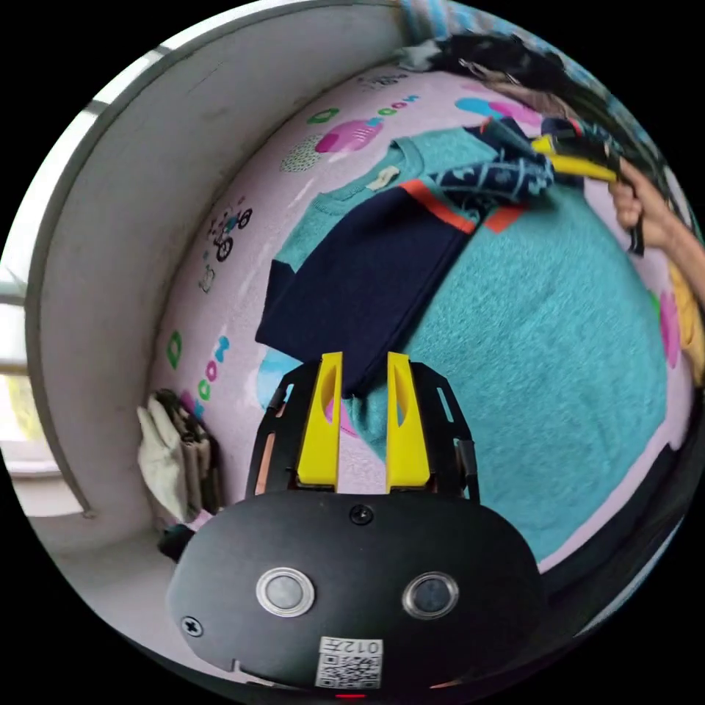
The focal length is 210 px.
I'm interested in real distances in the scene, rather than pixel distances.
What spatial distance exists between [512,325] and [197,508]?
2.162 feet

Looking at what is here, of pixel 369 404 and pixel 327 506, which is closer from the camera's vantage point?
pixel 327 506

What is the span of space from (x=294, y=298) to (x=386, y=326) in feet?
0.449

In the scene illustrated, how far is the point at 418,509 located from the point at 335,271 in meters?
0.268

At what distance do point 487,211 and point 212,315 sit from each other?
0.515 m

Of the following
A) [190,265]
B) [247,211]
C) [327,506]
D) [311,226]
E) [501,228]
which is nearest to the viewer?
[327,506]

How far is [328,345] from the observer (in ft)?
0.851

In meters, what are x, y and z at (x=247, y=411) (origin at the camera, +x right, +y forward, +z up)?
(-0.188, 0.327, -0.092)

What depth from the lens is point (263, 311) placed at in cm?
30.6

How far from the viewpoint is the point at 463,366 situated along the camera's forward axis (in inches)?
8.41

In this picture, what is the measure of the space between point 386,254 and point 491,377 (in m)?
0.193

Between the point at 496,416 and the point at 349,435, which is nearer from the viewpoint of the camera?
the point at 496,416

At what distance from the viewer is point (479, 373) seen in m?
0.208

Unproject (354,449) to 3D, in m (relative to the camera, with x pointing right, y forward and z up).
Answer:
(-0.001, 0.262, -0.121)

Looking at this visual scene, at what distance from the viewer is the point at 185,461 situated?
28.5cm

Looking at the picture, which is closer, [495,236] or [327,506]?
[327,506]

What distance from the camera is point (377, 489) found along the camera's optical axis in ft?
0.820

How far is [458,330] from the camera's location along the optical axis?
216 millimetres

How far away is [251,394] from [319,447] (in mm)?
300

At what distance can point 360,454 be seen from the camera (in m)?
0.259

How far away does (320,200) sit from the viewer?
0.904 ft

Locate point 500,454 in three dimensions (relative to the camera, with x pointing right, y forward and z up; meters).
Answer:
(0.173, 0.194, -0.113)

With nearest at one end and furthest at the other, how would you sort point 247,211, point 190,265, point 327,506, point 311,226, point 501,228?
point 327,506
point 501,228
point 311,226
point 247,211
point 190,265
